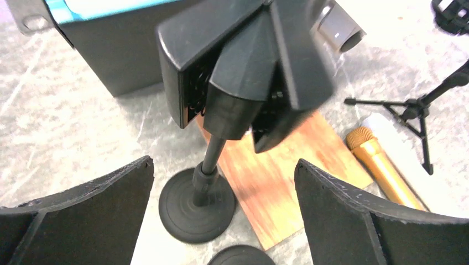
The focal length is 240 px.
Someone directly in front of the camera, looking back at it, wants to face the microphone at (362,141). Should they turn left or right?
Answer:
left
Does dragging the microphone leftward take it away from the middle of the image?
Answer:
no
